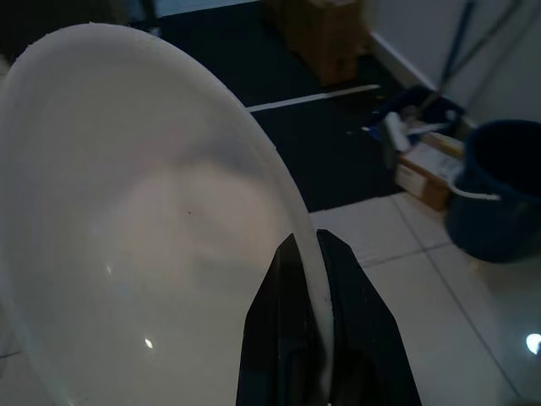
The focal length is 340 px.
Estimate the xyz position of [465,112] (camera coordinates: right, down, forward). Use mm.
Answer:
(637, -282, 1124)

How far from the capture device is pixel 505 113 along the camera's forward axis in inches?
38.83

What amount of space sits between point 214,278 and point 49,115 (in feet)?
0.26

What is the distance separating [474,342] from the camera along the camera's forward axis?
2.521 feet

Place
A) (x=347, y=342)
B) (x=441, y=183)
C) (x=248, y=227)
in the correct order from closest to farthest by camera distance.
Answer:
(x=347, y=342) → (x=248, y=227) → (x=441, y=183)

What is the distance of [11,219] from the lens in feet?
0.44

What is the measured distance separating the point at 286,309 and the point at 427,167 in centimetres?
99.0

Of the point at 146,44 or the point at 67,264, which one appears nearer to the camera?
the point at 146,44

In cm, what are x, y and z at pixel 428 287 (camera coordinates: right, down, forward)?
(38.8, 22.0, 84.5)

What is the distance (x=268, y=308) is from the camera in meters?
0.07

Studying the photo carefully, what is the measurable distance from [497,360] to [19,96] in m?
0.94

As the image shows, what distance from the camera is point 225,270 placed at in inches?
4.80

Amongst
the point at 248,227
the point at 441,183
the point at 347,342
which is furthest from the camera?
the point at 441,183

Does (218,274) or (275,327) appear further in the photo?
(218,274)

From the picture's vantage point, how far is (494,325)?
785mm

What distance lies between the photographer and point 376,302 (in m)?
0.07

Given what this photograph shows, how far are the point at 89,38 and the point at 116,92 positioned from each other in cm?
2.0

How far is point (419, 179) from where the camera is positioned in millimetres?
971

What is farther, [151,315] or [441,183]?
[441,183]

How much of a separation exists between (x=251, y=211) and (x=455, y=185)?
0.90 m

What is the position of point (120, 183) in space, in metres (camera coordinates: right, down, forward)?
(-0.058, -0.006, 0.131)

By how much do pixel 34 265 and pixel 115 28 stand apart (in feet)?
0.37

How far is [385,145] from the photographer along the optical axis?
1145mm
